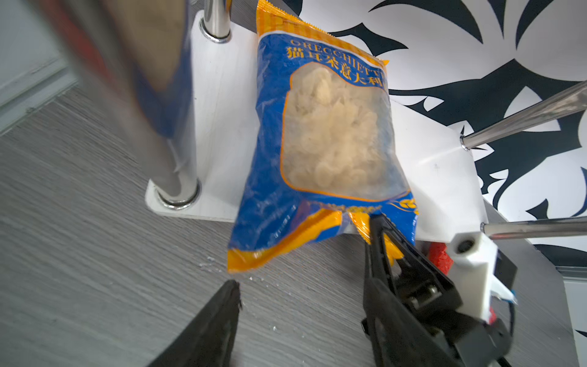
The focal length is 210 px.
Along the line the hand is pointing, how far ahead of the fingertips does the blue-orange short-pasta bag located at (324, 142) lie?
115 mm more.
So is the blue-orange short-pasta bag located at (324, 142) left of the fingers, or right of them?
The answer is right.
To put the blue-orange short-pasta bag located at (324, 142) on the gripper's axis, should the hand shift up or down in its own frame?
Go up.
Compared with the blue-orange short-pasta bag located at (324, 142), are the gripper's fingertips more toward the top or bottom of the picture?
The gripper's fingertips are nearer the bottom of the picture than the blue-orange short-pasta bag located at (324, 142).
